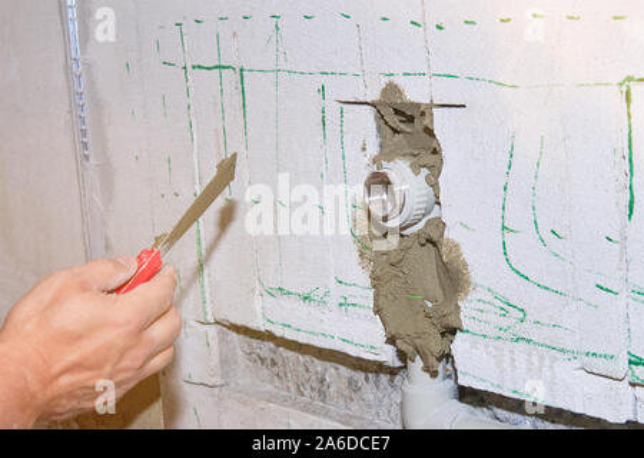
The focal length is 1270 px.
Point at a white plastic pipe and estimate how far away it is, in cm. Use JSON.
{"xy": [438, 402], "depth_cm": 109.6}
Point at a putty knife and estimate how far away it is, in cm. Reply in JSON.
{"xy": [181, 228], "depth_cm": 101.0}
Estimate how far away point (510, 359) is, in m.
1.03
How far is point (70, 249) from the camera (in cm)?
144.7
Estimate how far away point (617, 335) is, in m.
0.97
